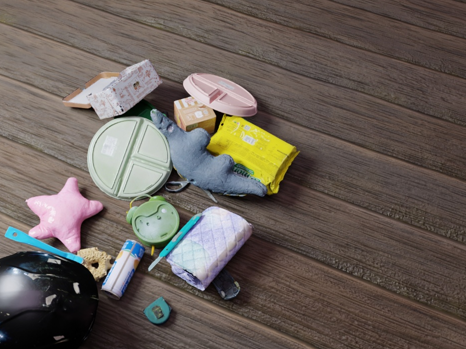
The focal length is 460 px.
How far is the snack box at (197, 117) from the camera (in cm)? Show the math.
Edge pixels: (173, 115), (216, 115)
Real size ~ 12.1 cm
Size in pixels = 216 - 173 = 43 px
Distance = focal length * real size / size in pixels = 460 * 12.1 / 43 = 129.4 cm
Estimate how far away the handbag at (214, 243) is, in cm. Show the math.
Edge pixels: (235, 213), (181, 278)
Real size ~ 20.0 cm
Size in pixels = sqrt((235 - 181)**2 + (278 - 213)**2) = 85 px
Distance = focal length * real size / size in pixels = 460 * 20.0 / 85 = 108.2 cm
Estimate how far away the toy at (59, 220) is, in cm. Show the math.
Edge pixels: (75, 177), (40, 239)
Real size ~ 17.7 cm
Size in pixels = sqrt((75 - 40)**2 + (239 - 177)**2) = 71 px
Distance = focal length * real size / size in pixels = 460 * 17.7 / 71 = 114.7 cm
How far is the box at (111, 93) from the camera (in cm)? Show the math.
Edge pixels: (77, 107), (149, 60)
Real size ~ 24.4 cm
Size in pixels = sqrt((149 - 77)**2 + (107 - 60)**2) = 86 px
Distance = focal length * real size / size in pixels = 460 * 24.4 / 86 = 130.5 cm
